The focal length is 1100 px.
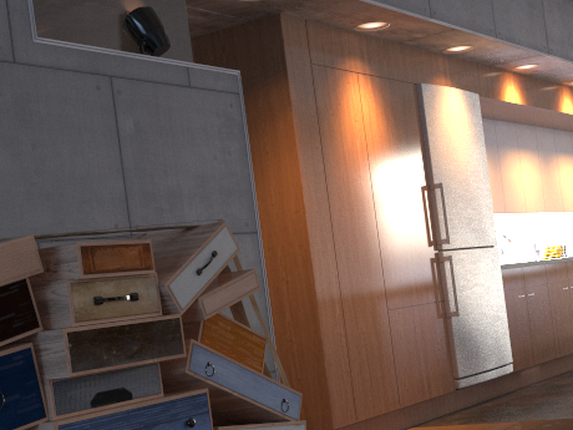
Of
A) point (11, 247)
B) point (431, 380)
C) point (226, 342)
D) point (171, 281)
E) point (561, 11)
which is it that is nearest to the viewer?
point (11, 247)

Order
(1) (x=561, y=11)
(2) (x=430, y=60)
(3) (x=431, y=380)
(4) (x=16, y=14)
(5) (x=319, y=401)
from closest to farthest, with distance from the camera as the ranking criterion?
(4) (x=16, y=14), (5) (x=319, y=401), (3) (x=431, y=380), (2) (x=430, y=60), (1) (x=561, y=11)

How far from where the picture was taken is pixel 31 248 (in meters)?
3.54

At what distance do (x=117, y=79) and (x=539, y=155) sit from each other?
23.1ft

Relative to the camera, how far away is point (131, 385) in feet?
12.5

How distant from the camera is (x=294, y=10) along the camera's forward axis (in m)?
6.86

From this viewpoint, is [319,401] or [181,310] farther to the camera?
[319,401]

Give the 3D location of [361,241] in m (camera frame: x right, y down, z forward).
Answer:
(0.49, 0.17, 7.25)

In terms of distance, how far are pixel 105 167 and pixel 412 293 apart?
3.35 meters

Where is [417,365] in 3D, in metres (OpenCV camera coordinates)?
(0.91, 1.05, 7.60)

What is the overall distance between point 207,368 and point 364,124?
3718 millimetres

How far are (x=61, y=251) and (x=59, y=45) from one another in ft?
4.56

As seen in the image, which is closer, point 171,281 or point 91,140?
point 171,281

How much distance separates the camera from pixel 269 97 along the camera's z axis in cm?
694

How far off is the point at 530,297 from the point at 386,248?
2.30 meters

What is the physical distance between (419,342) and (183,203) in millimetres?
2967

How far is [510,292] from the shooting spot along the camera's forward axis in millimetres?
8948

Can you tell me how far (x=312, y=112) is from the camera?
7008mm

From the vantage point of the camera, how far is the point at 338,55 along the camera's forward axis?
24.1 feet

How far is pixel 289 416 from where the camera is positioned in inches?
173

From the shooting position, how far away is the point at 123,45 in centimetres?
521

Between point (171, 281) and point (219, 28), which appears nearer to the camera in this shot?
point (171, 281)

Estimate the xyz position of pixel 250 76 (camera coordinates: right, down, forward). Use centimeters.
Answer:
(-21, -85, 703)
